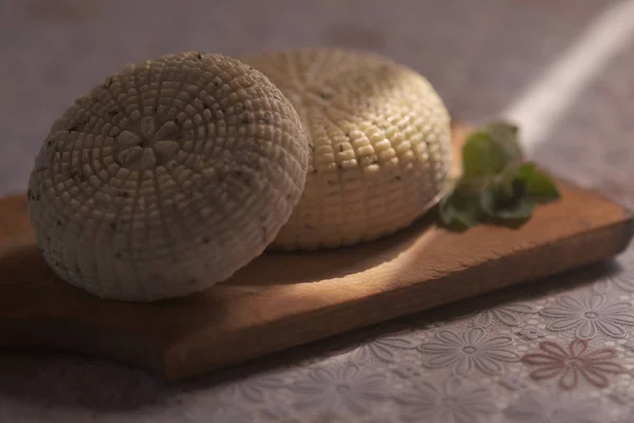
| width across the green mint sprig near x=496, y=182 | 2.0 inches |
| farther one between the green mint sprig near x=496, y=182 and the speckled cheese wheel near x=167, y=177 | the green mint sprig |
| the speckled cheese wheel near x=167, y=177_width | 4.7 inches |
| estimated 3D distance, the green mint sprig near x=496, y=182 to the speckled cheese wheel near x=167, y=177 | 7.0 inches |
